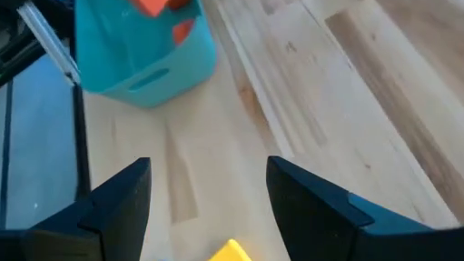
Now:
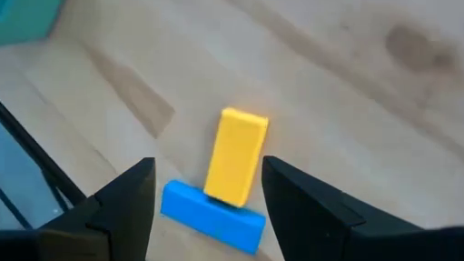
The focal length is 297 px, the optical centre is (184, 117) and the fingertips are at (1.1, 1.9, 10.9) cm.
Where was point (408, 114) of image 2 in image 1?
out of view
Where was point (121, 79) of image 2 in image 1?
[176, 168]
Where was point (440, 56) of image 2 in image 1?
out of view
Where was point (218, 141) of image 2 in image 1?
[215, 256]
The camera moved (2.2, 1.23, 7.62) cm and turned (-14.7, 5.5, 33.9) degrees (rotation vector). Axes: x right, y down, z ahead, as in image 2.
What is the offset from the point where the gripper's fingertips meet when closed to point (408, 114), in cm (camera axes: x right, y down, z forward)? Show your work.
Same point in image 1: out of view, so can't triangulate
Depth ≈ 15.7 cm
Right of the camera ≈ 12.0 cm
Down from the camera ≈ -0.2 cm
Offset = (right, down, depth) − fingertips = (12.0, -0.2, 15.7) − (1.1, 1.9, 10.9) = (10.9, -2.1, 4.8) cm
If I closed now, would that point be between the fingertips? no
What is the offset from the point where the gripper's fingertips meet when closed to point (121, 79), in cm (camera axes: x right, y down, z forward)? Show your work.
Same point in image 1: (176, 168)
Lens distortion: small
With the camera's turn undone = (176, 168) rotated by (14.7, -5.5, -33.9) degrees = (157, 100)
Parallax in x = 157 − 121 = 36 px
Pixels from centre = 157 − 184 = -27 px
Depth = (focal length × move right − pixels from centre × move ahead) ÷ parallax = (297 × 2.2 − (-27) × 7.62) ÷ 36 = (653.4 − (-205.74)) ÷ 36 = 859.14 ÷ 36 = 23.9 cm
Right of the camera = (x − centre x) × depth ÷ focal length = (121 − 184) × 23.9 ÷ 297 = -5.1 cm
Down from the camera = (y − centre y) × depth ÷ focal length = (79 − 117) × 23.9 ÷ 297 = -3.1 cm
Offset = (right, down, depth) − fingertips = (-5.1, -3.1, 23.9) − (1.1, 1.9, 10.9) = (-6.2, -5.0, 13.0) cm
If I closed now, would that point be between the fingertips? no
